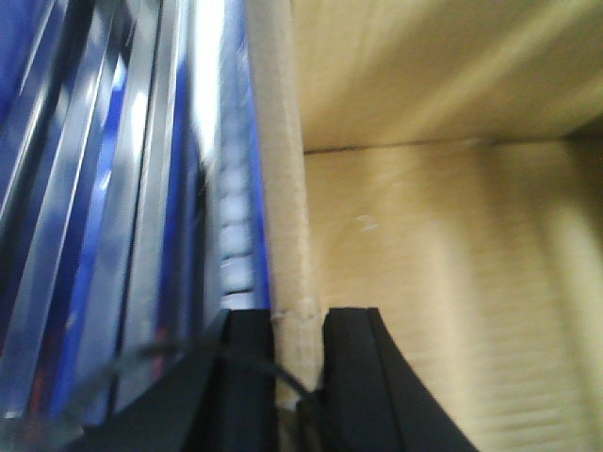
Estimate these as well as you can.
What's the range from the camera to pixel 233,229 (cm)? 38.8 centimetres.
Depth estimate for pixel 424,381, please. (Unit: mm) 272 millimetres.
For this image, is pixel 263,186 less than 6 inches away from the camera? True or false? True.
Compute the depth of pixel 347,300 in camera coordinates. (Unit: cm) 28.7 centimetres.
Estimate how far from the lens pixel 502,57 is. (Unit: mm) 260 millimetres.
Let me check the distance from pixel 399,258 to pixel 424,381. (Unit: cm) 7.4 centimetres.
